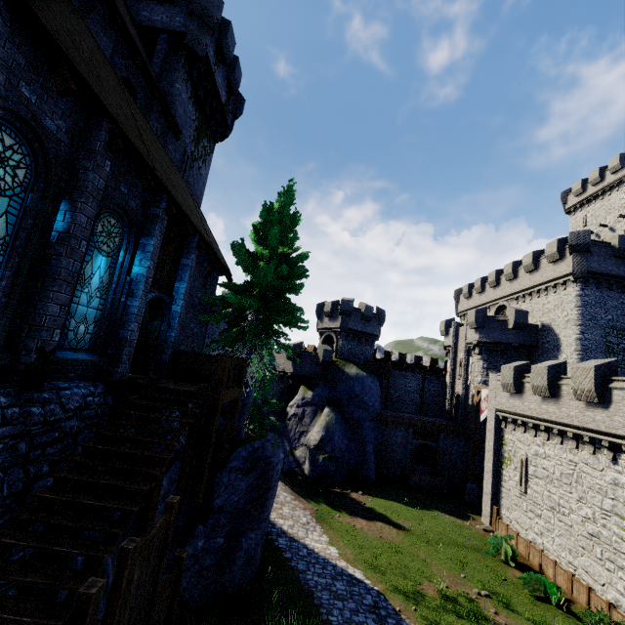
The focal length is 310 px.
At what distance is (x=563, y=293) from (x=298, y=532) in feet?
92.5

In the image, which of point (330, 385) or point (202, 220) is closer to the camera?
point (202, 220)

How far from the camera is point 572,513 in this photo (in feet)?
54.1

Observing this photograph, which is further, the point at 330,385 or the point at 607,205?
the point at 607,205

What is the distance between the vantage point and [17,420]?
224 inches

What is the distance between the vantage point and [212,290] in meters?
17.1

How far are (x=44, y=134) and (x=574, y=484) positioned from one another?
2521 centimetres

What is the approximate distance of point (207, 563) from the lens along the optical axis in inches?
428

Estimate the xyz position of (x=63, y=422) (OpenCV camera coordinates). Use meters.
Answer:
(-5.33, 2.36, 6.70)

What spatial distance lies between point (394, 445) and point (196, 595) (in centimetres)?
2310

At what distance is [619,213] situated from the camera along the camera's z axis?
3619 cm

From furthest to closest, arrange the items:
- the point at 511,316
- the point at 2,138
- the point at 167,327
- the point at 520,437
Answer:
1. the point at 511,316
2. the point at 520,437
3. the point at 167,327
4. the point at 2,138

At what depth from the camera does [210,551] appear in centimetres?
1080

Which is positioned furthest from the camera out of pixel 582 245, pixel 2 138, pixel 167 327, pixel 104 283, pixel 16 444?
pixel 582 245

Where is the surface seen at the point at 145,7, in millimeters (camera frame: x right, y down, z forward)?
(-8808, -16144, 16531)

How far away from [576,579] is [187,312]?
75.8 ft

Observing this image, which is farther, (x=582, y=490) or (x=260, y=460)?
(x=582, y=490)

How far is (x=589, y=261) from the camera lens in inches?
1005

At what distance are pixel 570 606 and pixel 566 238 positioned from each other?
26.3 metres

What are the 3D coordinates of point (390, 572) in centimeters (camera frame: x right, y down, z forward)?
(384, 1287, 1545)

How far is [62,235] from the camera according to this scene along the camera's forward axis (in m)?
6.40

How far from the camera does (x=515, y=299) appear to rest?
108 feet

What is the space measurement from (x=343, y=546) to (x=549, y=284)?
27.6 metres
